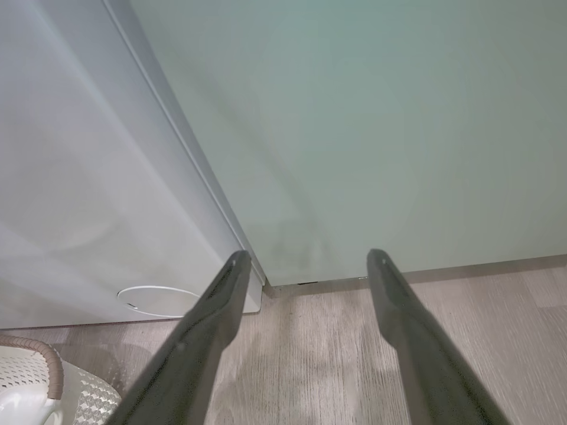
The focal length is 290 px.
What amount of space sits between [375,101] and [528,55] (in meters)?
0.094

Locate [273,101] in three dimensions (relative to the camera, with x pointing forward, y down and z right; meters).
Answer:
(0.195, -0.071, -0.006)

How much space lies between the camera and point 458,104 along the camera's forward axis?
19.2 centimetres

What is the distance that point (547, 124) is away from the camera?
199 millimetres

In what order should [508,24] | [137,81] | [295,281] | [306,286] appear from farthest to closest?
[306,286] > [295,281] > [137,81] > [508,24]

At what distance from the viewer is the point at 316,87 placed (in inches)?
7.37

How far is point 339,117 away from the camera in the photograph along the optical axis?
201 millimetres

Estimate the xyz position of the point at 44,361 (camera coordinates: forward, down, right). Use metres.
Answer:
(0.341, 0.176, -0.283)

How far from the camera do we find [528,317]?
14.63 inches

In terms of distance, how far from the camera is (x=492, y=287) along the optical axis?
0.414m

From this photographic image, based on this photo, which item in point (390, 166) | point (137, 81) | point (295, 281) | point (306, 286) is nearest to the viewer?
point (137, 81)

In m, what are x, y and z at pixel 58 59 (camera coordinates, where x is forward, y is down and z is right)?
(0.164, -0.081, -0.118)

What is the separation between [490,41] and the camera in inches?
6.38

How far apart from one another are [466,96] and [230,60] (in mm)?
153

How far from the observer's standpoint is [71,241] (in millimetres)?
292

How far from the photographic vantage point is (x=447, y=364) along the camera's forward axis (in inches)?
2.30

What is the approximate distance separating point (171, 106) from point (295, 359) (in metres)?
0.361

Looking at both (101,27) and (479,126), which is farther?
(479,126)

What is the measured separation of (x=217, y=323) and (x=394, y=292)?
0.051 meters

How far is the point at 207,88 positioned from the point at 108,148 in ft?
0.263

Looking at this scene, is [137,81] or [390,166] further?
[390,166]

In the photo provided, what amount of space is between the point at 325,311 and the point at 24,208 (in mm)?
380

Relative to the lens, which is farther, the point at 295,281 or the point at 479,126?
the point at 295,281
